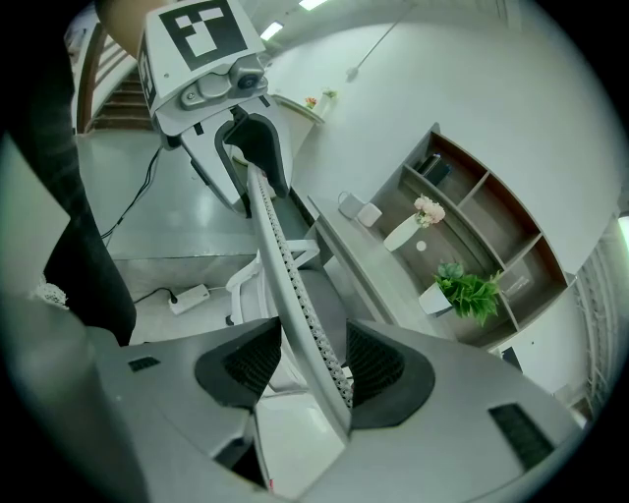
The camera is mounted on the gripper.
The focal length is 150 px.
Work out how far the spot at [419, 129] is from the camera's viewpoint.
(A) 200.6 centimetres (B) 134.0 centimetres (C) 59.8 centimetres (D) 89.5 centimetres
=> (C) 59.8 centimetres
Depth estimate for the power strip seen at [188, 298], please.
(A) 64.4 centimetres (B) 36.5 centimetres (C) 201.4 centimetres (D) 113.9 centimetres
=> (A) 64.4 centimetres
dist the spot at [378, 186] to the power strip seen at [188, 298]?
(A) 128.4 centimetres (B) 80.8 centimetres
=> (A) 128.4 centimetres
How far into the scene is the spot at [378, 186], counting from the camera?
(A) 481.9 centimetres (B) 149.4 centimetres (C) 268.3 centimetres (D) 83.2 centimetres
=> (D) 83.2 centimetres
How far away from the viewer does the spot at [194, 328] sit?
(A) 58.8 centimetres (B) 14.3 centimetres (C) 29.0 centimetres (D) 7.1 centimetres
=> (A) 58.8 centimetres
